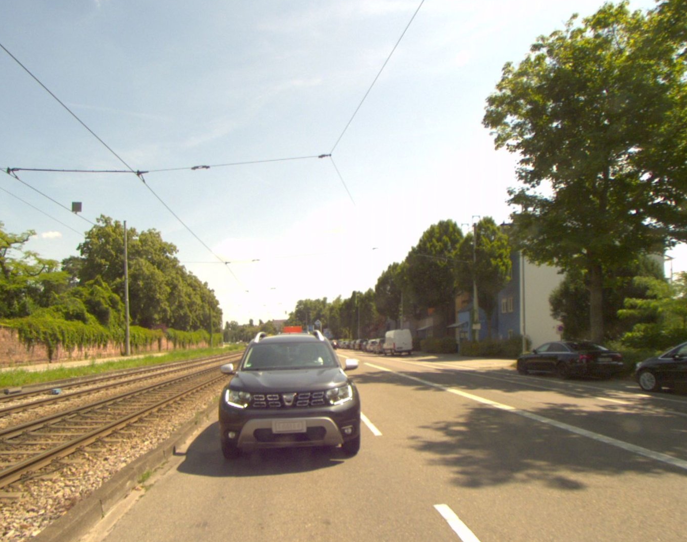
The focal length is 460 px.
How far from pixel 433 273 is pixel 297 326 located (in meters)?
23.7

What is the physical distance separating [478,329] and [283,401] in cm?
3485

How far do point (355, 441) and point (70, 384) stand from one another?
1490cm

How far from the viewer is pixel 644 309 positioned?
2586 cm

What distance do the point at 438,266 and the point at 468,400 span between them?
35.9 metres

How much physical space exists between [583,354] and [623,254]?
5736mm

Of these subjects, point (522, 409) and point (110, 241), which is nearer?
point (522, 409)

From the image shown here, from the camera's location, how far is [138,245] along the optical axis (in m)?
54.2

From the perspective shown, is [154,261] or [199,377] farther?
[154,261]

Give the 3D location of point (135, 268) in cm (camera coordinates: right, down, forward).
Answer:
(-2481, -23, 5352)

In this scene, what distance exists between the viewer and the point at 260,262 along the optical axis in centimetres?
2440

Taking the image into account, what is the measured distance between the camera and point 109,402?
464 inches

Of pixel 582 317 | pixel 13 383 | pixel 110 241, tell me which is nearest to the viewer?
pixel 13 383

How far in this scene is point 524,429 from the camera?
7888 millimetres

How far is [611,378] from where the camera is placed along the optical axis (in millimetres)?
17425

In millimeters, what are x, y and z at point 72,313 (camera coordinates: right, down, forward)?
(-18586, 2848, 29963)

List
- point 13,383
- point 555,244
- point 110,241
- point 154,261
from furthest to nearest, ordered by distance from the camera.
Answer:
point 154,261, point 110,241, point 555,244, point 13,383

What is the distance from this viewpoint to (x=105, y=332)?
32.8 m

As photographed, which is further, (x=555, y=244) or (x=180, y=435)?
(x=555, y=244)

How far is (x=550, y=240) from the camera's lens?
66.3ft

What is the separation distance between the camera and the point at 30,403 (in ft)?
37.9

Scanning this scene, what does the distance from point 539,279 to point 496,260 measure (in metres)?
4.33

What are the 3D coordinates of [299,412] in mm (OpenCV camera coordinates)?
(-519, 1629, 5127)
